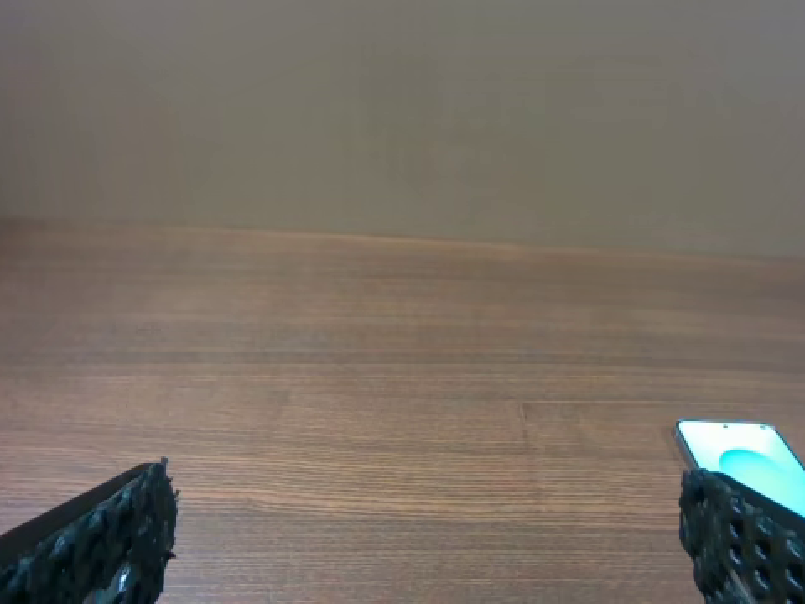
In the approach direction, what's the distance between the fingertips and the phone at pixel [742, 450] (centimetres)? About 20.1cm.
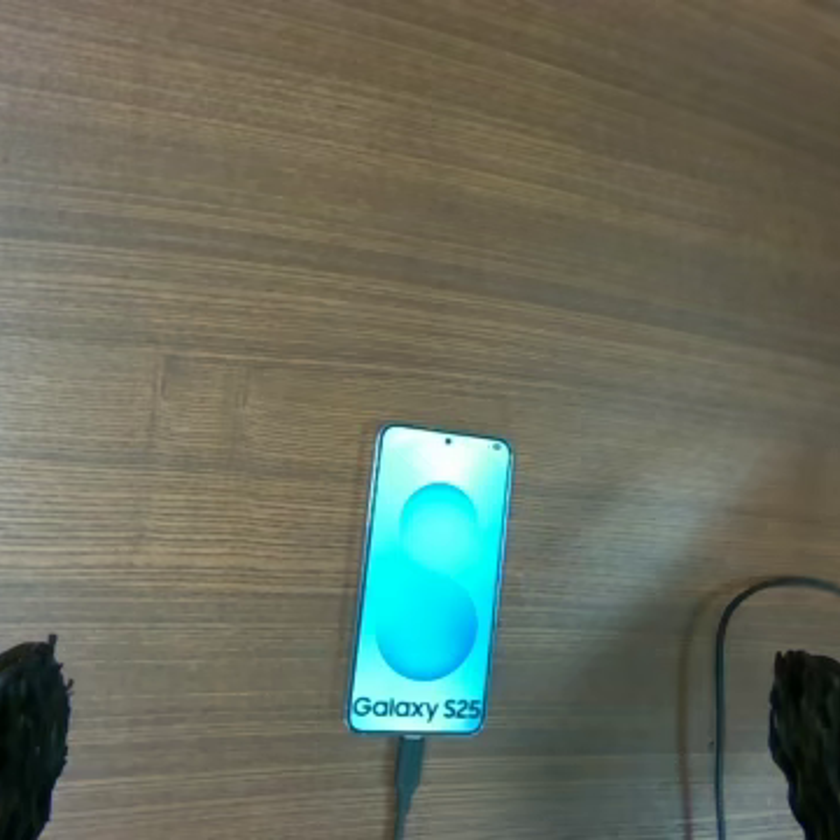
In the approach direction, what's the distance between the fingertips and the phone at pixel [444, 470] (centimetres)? About 25.3cm.
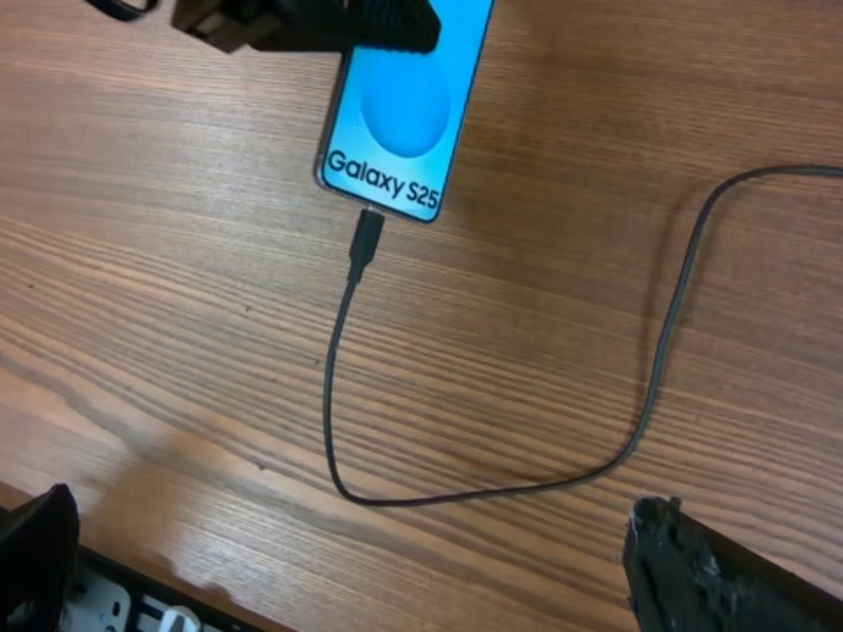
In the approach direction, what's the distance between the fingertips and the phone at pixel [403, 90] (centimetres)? About 21.3cm.
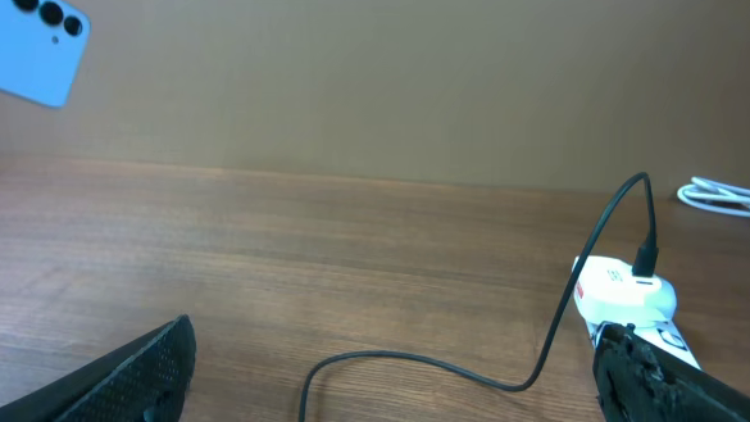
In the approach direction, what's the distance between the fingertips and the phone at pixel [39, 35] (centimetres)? About 20.4cm.
